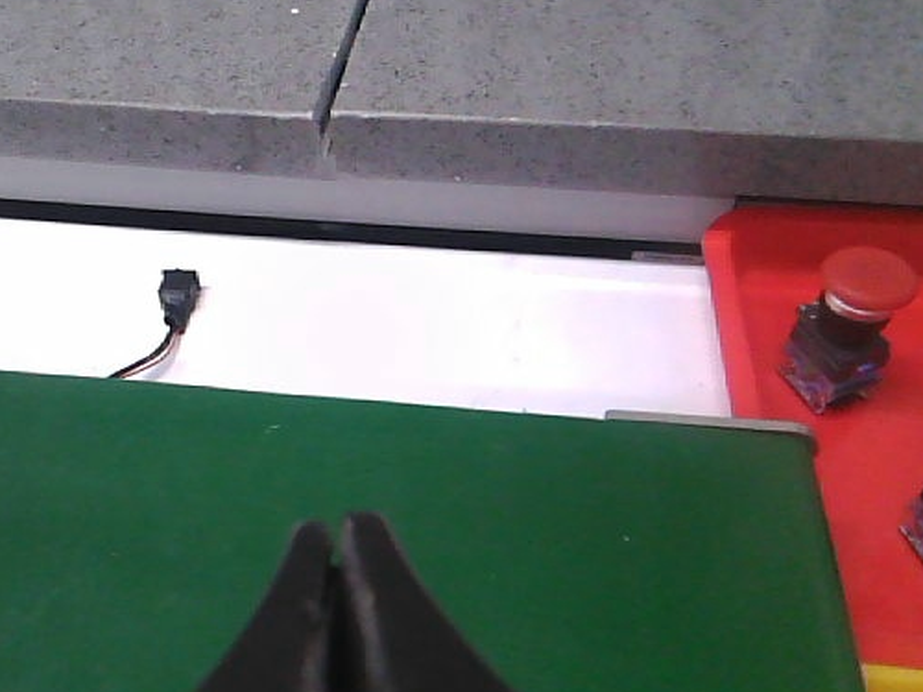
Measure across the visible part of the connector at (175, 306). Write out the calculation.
Physical size ≈ 3.6 cm
Edges: (171, 329), (183, 270)
Size in the image = √((183 - 171)² + (329 - 270)²) = 60 px
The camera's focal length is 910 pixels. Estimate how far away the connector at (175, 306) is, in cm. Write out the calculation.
Distance = focal length × physical size / size in the image = 910 × 3.6 / 60 = 54.6 cm
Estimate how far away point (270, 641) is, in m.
0.08
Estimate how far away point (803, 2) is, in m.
0.52
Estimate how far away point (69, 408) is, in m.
0.38
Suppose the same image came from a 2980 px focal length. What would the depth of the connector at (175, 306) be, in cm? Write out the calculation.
Distance = focal length × physical size / size in the image = 2980 × 3.6 / 60 = 178.8 cm
